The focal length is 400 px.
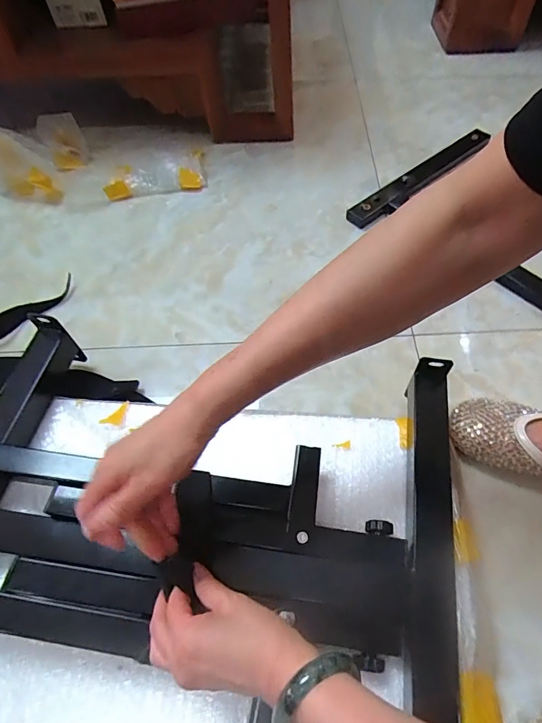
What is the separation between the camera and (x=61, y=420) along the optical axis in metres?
0.529

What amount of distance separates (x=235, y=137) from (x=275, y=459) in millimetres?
722

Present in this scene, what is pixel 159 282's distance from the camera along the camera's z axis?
706 mm

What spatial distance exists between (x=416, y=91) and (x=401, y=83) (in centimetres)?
5.8

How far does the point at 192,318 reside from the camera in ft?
2.168

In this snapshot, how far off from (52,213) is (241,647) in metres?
0.823

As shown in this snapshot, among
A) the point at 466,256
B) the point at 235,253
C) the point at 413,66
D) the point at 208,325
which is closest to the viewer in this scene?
the point at 466,256

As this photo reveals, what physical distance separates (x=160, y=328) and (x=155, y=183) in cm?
35.8

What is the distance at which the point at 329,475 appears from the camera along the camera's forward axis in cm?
46.1

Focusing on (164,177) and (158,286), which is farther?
(164,177)

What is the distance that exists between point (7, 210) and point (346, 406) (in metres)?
0.742

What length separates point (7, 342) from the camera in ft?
2.134

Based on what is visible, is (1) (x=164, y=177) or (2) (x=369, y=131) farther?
(2) (x=369, y=131)

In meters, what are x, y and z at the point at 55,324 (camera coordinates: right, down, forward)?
(-0.275, -0.046, 0.547)

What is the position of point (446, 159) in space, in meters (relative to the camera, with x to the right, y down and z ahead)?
(0.358, -0.406, 0.816)

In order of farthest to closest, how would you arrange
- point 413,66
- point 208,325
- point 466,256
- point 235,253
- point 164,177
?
point 413,66
point 164,177
point 235,253
point 208,325
point 466,256

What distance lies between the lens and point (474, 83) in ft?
3.320

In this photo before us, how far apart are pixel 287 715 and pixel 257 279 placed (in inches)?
23.36

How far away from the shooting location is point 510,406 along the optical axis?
1.644 ft

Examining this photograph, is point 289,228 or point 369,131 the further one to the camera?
point 369,131

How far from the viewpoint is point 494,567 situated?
0.417 meters

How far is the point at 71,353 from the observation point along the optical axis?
1.942 ft

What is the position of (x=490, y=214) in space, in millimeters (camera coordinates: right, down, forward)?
(141, -94, 253)
